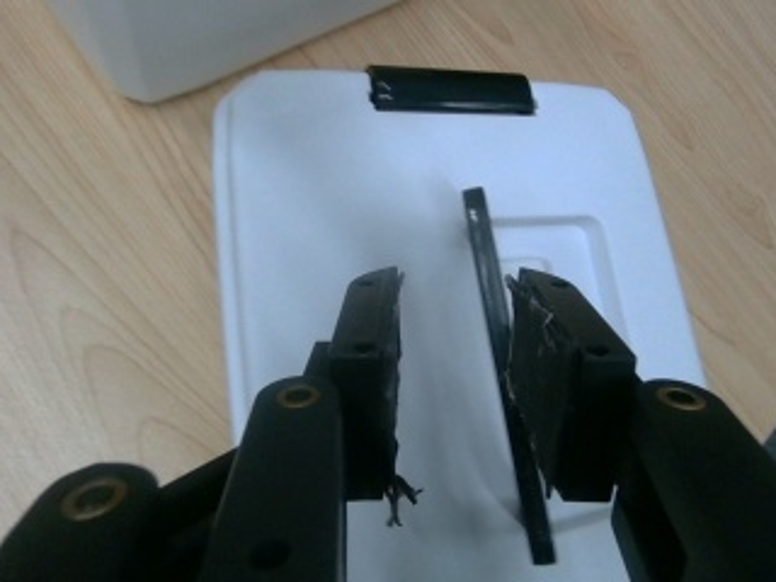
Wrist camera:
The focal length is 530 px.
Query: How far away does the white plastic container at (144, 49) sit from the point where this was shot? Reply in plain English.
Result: The white plastic container at (144, 49) appears at a camera distance of 16.2 cm.
